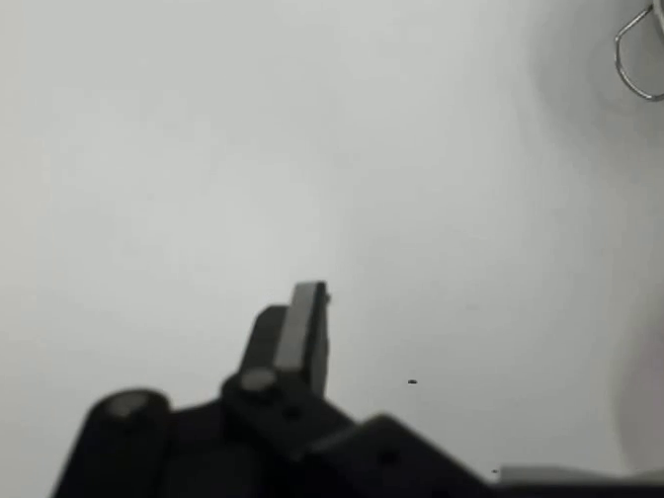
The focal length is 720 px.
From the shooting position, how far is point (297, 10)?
0.382 meters

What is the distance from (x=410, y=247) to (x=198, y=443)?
293mm

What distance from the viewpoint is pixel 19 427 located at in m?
0.527

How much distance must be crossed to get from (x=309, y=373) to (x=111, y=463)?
0.038m

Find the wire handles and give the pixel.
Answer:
(652,97)

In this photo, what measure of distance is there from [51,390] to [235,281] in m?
0.168

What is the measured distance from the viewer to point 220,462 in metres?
0.112

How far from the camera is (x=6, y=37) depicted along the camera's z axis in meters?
0.449

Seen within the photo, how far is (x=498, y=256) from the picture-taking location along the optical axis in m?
0.379

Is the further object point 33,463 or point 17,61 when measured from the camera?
point 33,463

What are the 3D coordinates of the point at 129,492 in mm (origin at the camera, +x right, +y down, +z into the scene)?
(-24, 30, 91)

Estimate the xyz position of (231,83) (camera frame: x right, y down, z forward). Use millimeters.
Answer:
(-55, -92, 406)

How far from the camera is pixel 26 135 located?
0.462 m

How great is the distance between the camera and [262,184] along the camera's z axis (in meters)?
0.415

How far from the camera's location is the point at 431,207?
384 mm

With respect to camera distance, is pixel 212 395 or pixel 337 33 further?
pixel 212 395

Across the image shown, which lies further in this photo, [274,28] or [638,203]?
[274,28]

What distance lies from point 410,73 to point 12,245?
289 millimetres
